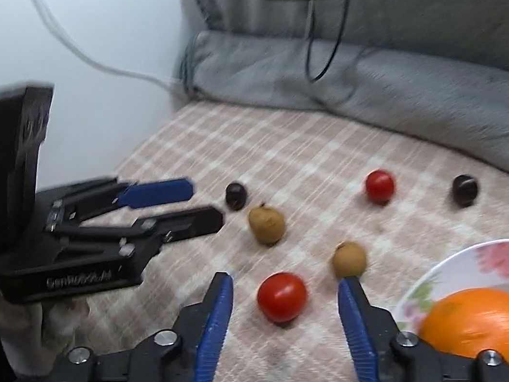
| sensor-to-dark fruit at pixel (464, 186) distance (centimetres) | 19.8 |
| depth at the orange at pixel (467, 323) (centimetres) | 9.7 |
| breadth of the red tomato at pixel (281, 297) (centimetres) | 3.1 |
